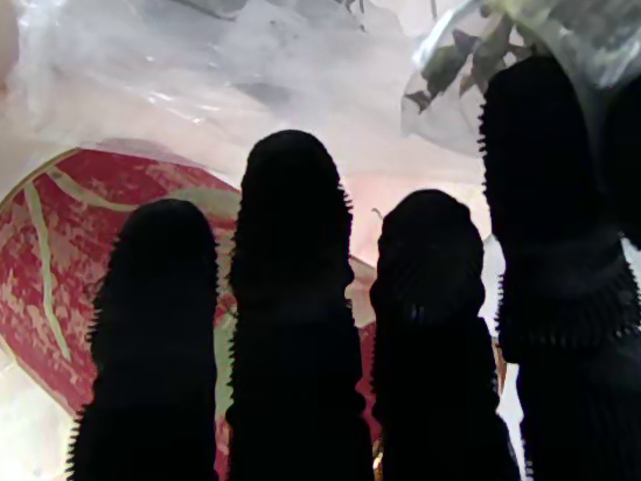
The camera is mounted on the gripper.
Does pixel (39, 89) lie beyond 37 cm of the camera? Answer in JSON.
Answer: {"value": false}
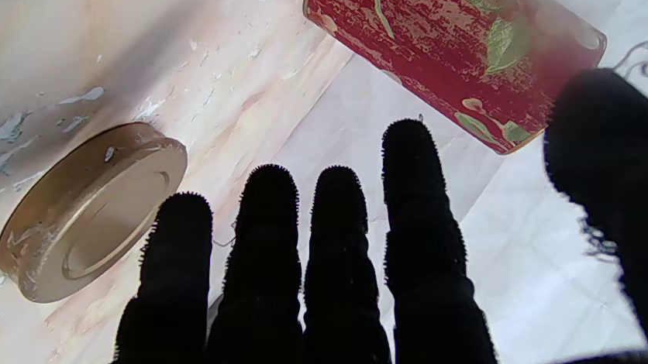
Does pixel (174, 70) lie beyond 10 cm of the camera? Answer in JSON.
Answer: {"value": true}
